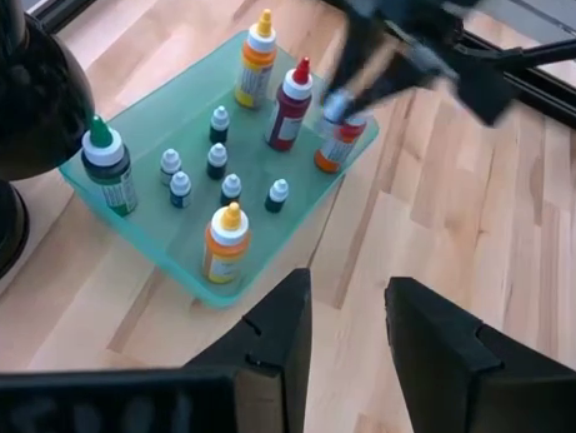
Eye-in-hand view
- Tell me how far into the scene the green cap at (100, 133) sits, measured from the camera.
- approximately 30.1 centimeters
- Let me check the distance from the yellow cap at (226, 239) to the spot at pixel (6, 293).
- approximately 19.1 centimeters
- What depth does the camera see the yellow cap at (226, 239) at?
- approximately 30.0 centimeters
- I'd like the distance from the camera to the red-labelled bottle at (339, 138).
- approximately 41.1 centimeters
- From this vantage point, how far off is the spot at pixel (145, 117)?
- approximately 43.9 centimeters
